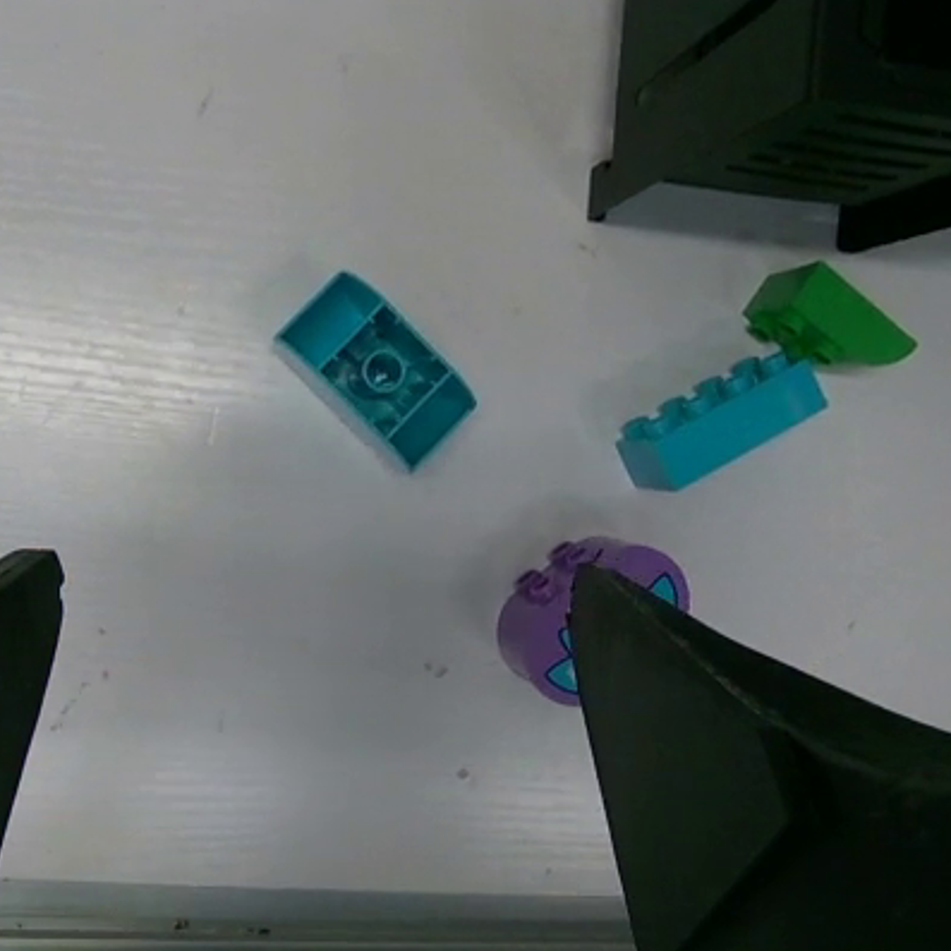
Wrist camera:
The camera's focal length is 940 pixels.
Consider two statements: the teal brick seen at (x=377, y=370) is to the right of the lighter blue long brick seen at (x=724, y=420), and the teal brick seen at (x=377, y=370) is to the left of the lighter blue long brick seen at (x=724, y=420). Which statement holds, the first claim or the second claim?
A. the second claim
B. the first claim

A

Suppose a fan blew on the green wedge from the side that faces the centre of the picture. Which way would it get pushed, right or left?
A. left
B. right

B

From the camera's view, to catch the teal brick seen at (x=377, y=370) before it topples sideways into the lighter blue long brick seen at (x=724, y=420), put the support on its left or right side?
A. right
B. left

A

